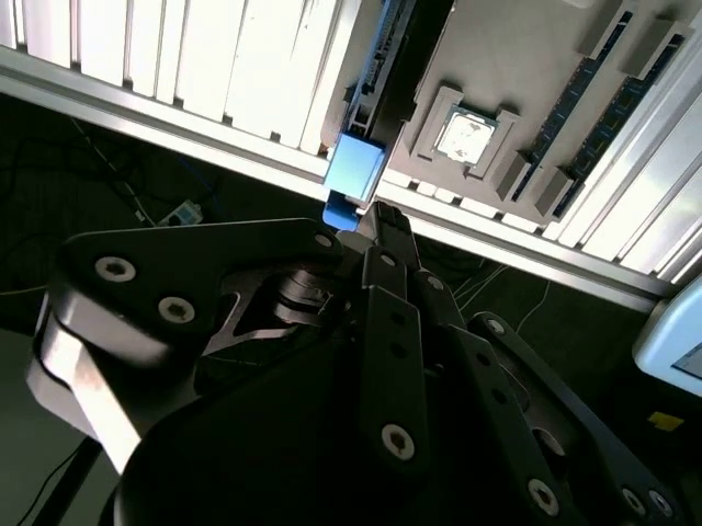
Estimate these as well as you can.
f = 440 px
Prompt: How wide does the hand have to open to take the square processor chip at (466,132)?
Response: 3.6 centimeters

